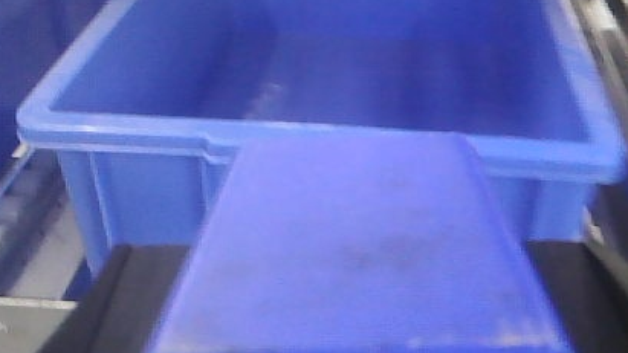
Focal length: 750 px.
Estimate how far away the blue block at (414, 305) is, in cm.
7.2
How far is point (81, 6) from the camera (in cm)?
77.4
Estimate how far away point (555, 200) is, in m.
0.428
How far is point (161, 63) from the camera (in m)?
0.641
